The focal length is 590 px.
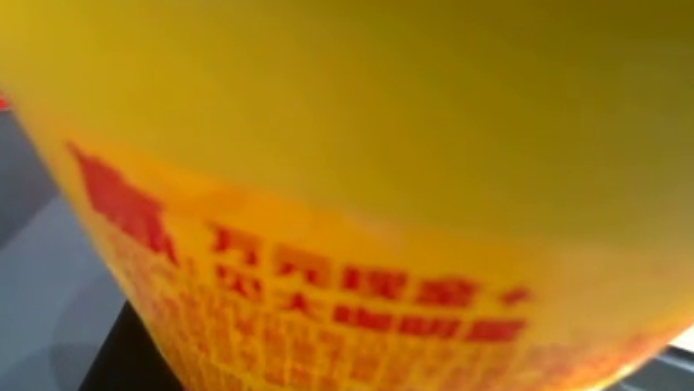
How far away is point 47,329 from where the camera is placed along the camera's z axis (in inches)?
10.25

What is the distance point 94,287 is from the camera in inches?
10.93

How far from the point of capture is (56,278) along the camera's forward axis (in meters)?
0.277

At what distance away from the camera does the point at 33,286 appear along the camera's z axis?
0.273 m

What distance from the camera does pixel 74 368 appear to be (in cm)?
24.9

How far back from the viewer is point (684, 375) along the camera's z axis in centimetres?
42.2

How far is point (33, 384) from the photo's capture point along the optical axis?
243mm

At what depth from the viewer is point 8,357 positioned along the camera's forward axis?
0.815 ft

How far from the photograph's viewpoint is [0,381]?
9.49 inches
